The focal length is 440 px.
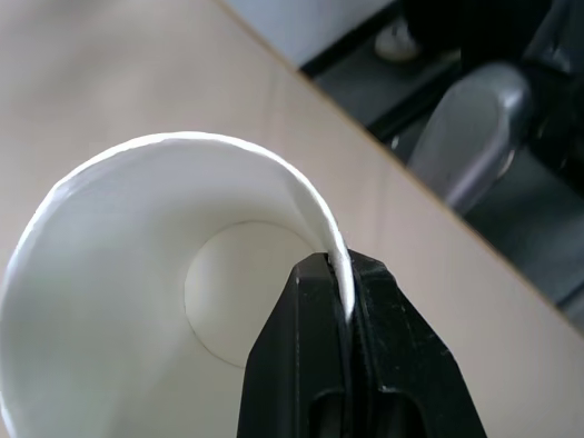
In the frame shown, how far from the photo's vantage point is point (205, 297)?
0.484 feet

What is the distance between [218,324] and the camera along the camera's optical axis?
0.478 feet

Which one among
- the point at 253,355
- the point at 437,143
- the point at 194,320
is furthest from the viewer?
the point at 437,143

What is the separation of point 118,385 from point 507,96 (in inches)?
14.97

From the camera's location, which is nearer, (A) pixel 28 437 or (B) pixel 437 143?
(A) pixel 28 437

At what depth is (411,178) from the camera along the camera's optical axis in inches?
11.84

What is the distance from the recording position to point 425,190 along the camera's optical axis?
29.6 cm

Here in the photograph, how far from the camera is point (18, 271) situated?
0.086m

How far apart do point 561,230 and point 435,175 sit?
63.3 cm

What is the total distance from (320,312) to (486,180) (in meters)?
0.410

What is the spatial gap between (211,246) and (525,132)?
13.97 inches

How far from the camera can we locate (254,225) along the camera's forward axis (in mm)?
144

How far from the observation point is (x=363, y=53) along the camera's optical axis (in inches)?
41.33

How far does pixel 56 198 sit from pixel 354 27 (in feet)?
3.398

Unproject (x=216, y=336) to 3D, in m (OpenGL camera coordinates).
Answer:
(-0.025, -0.039, -0.145)

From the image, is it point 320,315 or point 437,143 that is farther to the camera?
point 437,143

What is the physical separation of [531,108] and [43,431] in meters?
0.423

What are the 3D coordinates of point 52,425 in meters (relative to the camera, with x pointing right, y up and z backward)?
(-0.048, -0.042, -0.085)

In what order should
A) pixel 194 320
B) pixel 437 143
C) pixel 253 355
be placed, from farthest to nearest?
pixel 437 143 → pixel 194 320 → pixel 253 355

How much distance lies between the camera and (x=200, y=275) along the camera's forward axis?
5.82 inches

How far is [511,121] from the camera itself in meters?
0.380

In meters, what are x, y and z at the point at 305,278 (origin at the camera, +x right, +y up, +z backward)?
(0.002, -0.010, -0.074)
